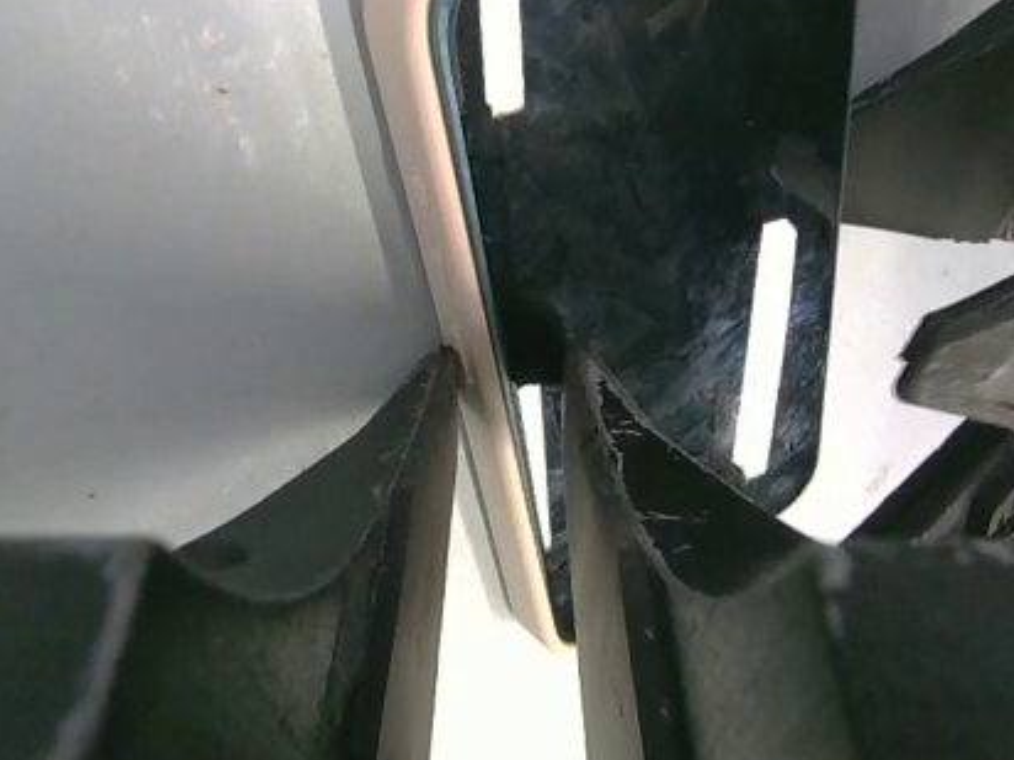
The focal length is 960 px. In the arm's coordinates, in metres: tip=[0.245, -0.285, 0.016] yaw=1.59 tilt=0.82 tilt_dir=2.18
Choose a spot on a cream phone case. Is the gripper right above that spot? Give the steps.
Cream phone case: at (399, 1)
Where the gripper would land: (503, 370)
Offset right in the picture: about -0.017 m
Offset up in the picture: about 0.059 m
Picture right, in the arm's axes = (cos(yaw), sin(yaw)) = (cos(1.59), sin(1.59)) = (-0.019, 1.000)
Picture up, in the arm's axes = (-sin(yaw), cos(yaw)) = (-1.000, -0.019)
Move = offset right * picture right + offset up * picture up = -0.017 * (-0.019, 1.000) + 0.059 * (-1.000, -0.019) = (-0.059, -0.018) m
Target = tip + move = (0.245, -0.285) + (-0.059, -0.018) = (0.186, -0.303) m
Length of the move = sqrt((-0.059)^2 + (-0.018)^2) = 0.062 m
Lined up (within 0.02 m)? 0.062 >= 0.02, so no
